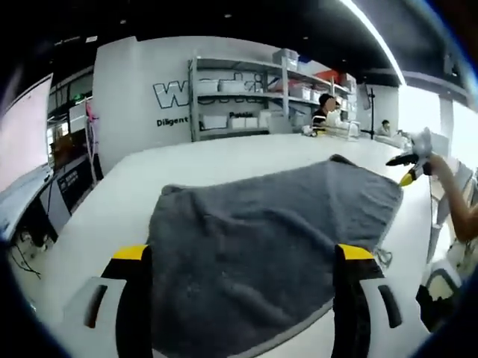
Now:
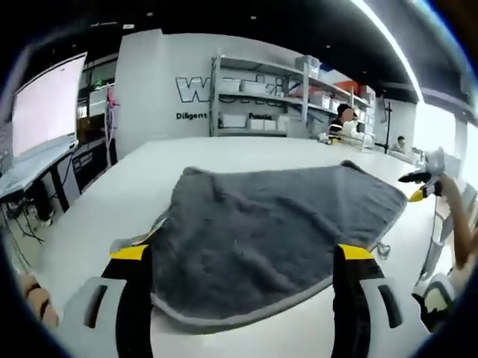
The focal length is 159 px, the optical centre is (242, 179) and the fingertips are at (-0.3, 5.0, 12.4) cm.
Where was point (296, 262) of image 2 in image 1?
[290, 290]
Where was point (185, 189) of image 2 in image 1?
[164, 214]
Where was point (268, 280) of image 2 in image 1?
[261, 314]
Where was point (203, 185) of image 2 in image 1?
[183, 206]
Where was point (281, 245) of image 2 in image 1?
[273, 270]
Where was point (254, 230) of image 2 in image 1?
[242, 255]
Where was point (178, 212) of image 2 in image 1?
[158, 243]
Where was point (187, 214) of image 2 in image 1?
[168, 244]
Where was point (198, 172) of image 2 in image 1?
[177, 190]
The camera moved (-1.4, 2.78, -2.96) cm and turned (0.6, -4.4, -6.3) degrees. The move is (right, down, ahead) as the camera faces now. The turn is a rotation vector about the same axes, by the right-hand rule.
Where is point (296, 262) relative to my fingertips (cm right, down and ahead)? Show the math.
Match in image 1: (290, 290)
Lens distortion: too large to triangulate
Depth by eye ≈ 15.2 cm
Right of the camera ≈ 6.0 cm
Down from the camera ≈ 9.3 cm
From the fingertips = (right, down, depth) − fingertips = (6.0, 9.3, 15.2) − (-0.3, 5.0, 12.4) = (6.3, 4.3, 2.8) cm
Would closing now pinch that exact spot? no
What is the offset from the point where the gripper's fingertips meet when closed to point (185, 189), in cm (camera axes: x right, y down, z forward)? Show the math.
Match in image 1: (164, 214)
Lens distortion: too large to triangulate
Depth by eye ≈ 29.3 cm
Right of the camera ≈ -10.9 cm
Down from the camera ≈ 1.9 cm
From the fingertips = (right, down, depth) − fingertips = (-10.9, 1.9, 29.3) − (-0.3, 5.0, 12.4) = (-10.6, -3.1, 16.9) cm
Would closing now pinch that exact spot? no
